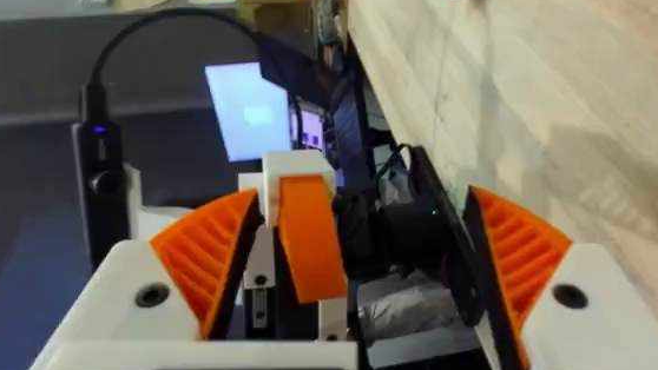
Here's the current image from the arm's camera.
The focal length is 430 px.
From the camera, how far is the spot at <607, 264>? About 4.8in from the camera.
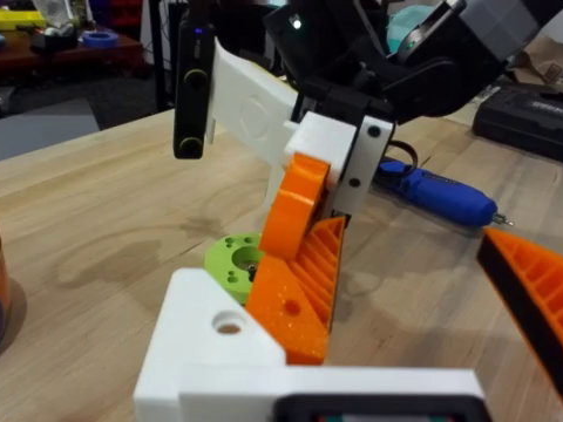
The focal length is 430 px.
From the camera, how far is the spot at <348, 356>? About 13.6in from the camera.
